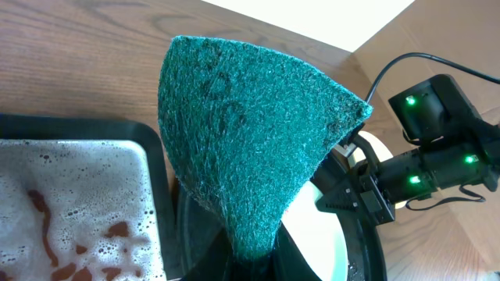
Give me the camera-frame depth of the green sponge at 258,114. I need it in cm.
Close to 7.9 centimeters.
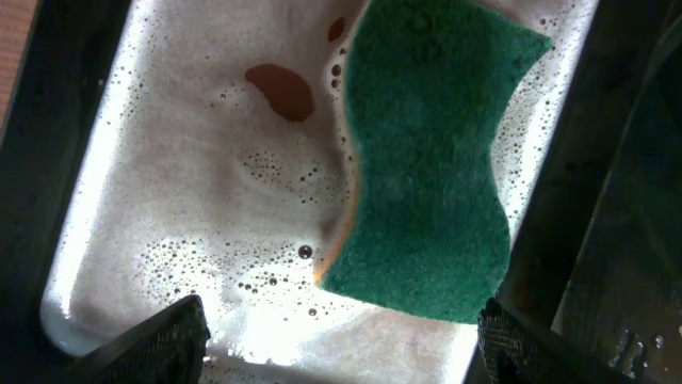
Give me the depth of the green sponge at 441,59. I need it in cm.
Close to 11.8 centimeters.
